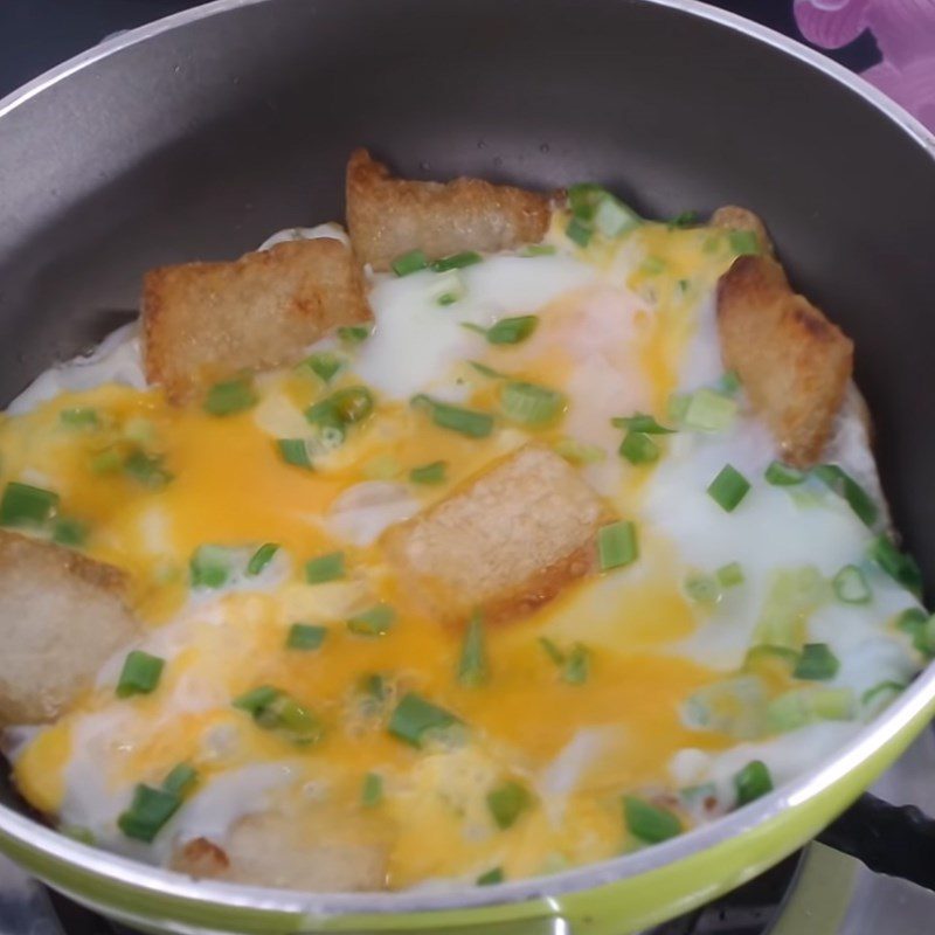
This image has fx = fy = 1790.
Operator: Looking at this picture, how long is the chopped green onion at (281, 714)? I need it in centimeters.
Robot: 1.7 cm
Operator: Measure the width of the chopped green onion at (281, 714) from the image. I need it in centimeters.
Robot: 0.7 cm
